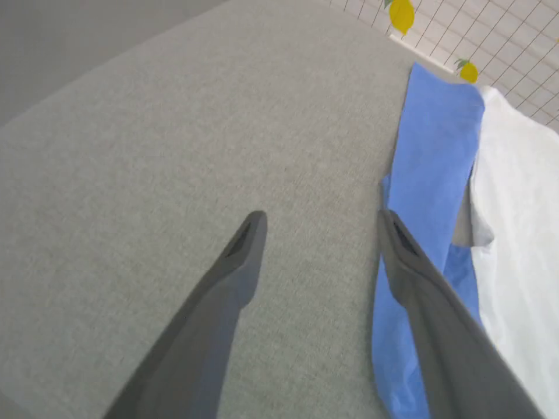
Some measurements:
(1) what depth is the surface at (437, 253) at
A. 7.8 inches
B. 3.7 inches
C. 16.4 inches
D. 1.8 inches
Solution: A.
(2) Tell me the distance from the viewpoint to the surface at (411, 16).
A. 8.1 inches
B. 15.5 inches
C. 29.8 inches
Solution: C.
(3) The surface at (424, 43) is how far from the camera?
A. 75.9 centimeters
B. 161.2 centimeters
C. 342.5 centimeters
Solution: A.
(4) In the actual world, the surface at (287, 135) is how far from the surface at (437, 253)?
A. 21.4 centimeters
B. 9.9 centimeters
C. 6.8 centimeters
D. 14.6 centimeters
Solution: D.
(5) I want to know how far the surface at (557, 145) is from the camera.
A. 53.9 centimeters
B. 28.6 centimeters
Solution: B.
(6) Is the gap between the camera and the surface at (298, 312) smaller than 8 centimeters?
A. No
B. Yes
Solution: A.
